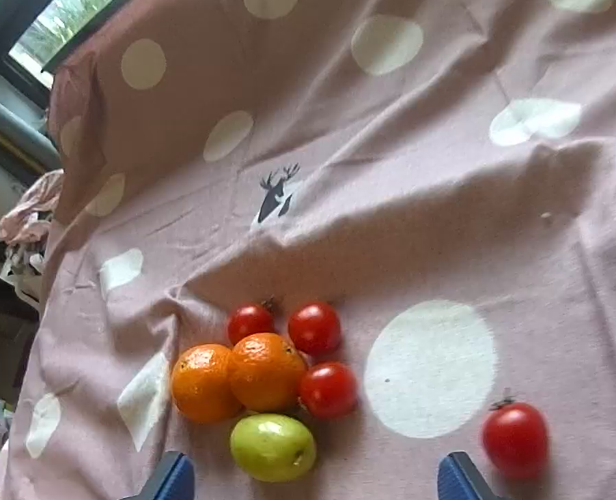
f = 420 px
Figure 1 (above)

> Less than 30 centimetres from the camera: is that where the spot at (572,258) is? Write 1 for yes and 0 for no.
1
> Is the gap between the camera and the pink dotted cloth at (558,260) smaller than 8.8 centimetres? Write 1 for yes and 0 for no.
0
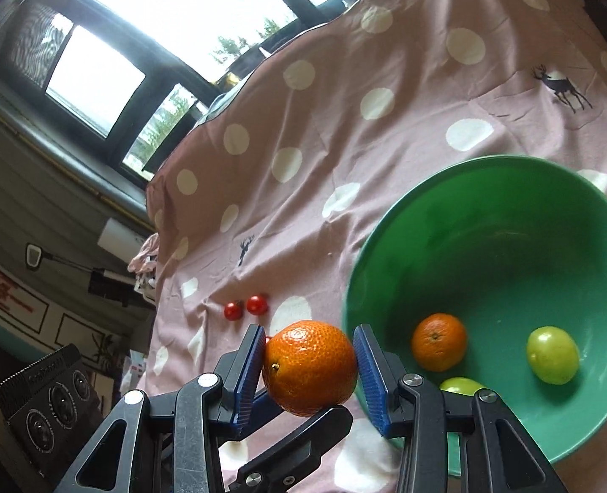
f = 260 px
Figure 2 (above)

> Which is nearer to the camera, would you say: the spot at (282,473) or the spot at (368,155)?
the spot at (282,473)
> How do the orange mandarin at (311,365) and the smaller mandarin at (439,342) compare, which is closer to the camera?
the orange mandarin
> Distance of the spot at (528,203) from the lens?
roughly 14.1 centimetres
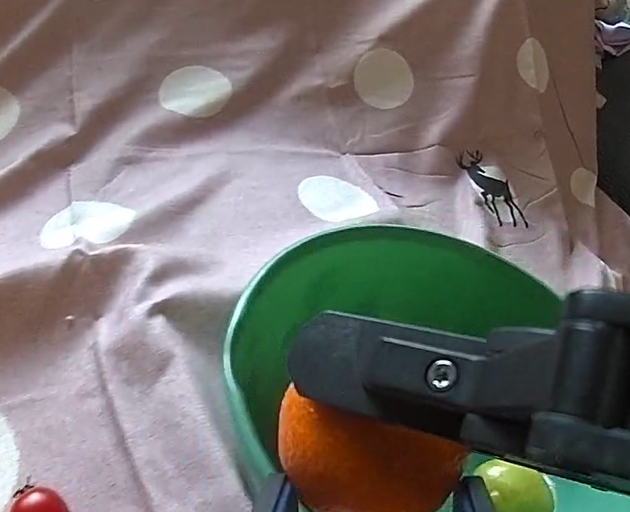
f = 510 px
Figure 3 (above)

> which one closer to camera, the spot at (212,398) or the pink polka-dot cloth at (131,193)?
the spot at (212,398)
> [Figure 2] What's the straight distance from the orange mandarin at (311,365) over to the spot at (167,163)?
roughly 68.9 centimetres
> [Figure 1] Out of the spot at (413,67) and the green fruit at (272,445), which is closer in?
the green fruit at (272,445)
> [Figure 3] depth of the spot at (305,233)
roughly 37.0 centimetres
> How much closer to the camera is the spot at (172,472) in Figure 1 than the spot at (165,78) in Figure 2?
76.1 centimetres
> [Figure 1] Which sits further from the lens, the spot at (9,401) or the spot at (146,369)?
the spot at (9,401)
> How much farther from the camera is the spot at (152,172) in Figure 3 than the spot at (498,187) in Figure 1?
18.8 centimetres
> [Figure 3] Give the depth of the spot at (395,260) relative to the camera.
roughly 27.4 centimetres
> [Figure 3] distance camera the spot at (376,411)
roughly 8.4 centimetres
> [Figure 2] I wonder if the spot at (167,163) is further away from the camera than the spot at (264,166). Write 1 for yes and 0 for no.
1
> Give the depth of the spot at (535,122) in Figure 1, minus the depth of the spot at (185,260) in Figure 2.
-38.2 centimetres
